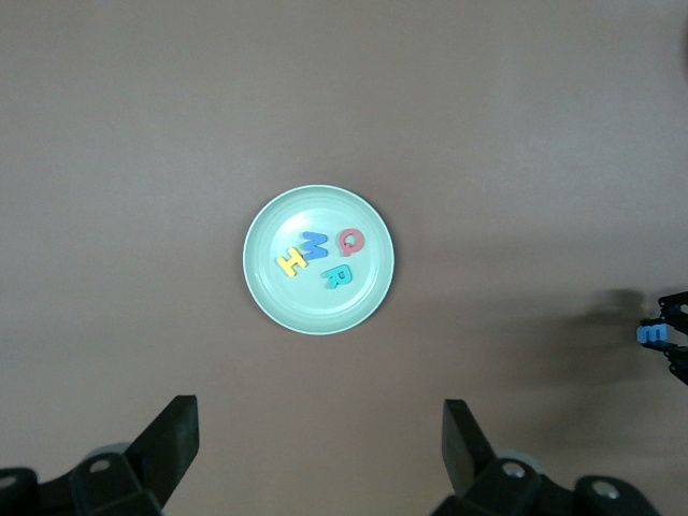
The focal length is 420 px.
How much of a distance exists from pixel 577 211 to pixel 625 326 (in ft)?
0.593

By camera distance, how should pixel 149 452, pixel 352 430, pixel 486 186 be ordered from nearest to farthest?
pixel 149 452 → pixel 486 186 → pixel 352 430

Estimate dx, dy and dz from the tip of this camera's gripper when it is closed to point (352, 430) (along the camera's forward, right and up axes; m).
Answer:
(0.441, 0.017, -0.182)

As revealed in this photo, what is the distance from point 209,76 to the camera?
21.52 inches

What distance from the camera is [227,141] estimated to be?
0.556 metres

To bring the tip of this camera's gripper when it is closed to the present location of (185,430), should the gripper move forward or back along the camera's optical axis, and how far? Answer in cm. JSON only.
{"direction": "back", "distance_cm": 2.5}

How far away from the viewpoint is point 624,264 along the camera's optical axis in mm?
577

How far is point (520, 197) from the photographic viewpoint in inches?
22.28

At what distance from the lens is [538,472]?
10.4 cm

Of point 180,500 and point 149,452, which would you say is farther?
point 180,500

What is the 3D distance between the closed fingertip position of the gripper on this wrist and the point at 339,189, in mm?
406

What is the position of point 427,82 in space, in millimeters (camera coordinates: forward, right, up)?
(548, 106, 238)

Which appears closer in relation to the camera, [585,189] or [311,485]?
[585,189]

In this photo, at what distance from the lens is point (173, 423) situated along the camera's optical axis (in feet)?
0.425

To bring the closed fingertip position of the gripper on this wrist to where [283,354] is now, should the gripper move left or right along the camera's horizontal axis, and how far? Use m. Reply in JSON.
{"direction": "left", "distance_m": 0.081}

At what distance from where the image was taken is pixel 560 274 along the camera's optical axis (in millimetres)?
579

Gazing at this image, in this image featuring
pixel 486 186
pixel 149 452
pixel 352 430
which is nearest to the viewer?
pixel 149 452

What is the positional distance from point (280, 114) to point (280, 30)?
0.350 feet

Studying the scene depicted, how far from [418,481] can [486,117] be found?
0.527 metres

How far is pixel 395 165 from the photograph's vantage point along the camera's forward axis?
56.0 cm

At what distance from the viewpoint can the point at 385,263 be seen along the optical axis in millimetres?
558

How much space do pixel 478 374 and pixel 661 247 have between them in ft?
1.013

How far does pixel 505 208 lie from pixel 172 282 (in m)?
0.471

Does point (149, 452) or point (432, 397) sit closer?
point (149, 452)

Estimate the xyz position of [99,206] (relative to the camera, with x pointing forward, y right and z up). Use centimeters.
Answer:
(56.6, -33.9, 7.6)

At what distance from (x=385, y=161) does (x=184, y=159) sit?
0.888ft

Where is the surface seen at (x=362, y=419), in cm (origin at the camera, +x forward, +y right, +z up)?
(60.3, 2.2, -22.8)
